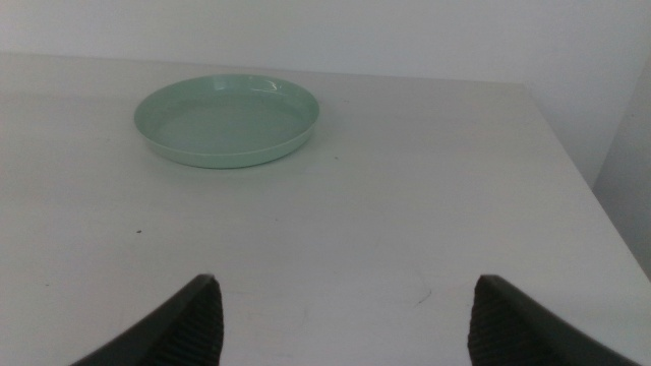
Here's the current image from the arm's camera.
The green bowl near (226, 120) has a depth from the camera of 487 millimetres.
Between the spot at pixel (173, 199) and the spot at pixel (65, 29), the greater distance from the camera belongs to the spot at pixel (65, 29).
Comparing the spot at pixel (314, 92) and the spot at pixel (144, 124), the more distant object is the spot at pixel (314, 92).
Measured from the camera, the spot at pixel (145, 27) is 600 millimetres away.
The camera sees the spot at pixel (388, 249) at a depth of 338 millimetres.
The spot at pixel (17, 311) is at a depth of 278 millimetres.
